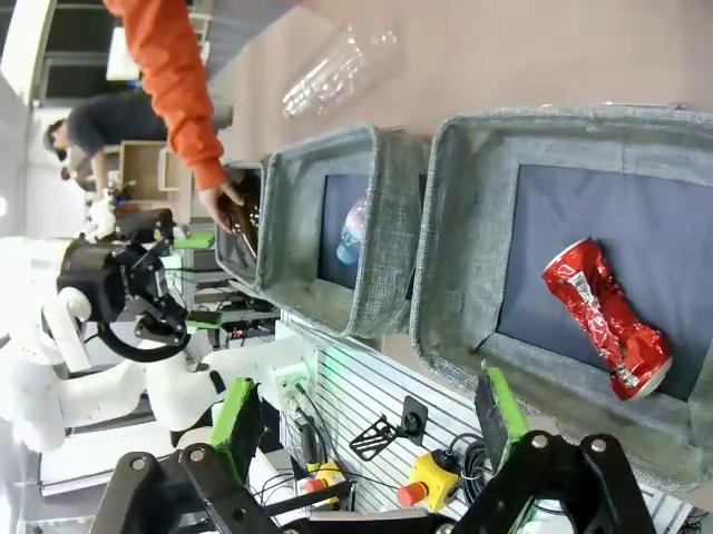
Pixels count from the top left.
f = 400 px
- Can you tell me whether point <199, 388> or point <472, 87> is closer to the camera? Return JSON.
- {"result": "point <472, 87>"}
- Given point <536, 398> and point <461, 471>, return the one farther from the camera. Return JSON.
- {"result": "point <461, 471>"}
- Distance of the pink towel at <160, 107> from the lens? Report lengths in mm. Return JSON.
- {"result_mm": null}
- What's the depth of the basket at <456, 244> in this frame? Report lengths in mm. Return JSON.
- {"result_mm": 373}
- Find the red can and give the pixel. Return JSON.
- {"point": [606, 316]}
